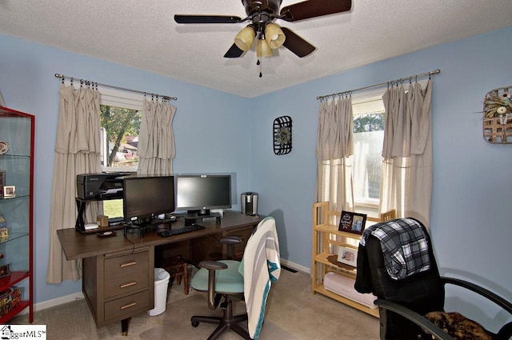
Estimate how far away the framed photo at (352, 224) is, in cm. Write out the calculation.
Endpoints: (339, 220), (365, 225)
Actual size ≈ 26.4 cm
Size in the image = √((365 - 339)² + (225 - 220)²) = 26 px
Focal length ≈ 250 px
Distance from the camera = focal length · actual size / size in the image = 250 · 26.4 / 26 = 253.8 cm
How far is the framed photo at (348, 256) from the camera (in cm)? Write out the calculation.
Endpoints: (338, 246), (356, 267)
Actual size ≈ 27.2 cm
Size in the image = √((356 - 338)² + (267 - 246)²) = 28 px
Distance from the camera = focal length · actual size / size in the image = 250 · 27.2 / 28 = 242.9 cm
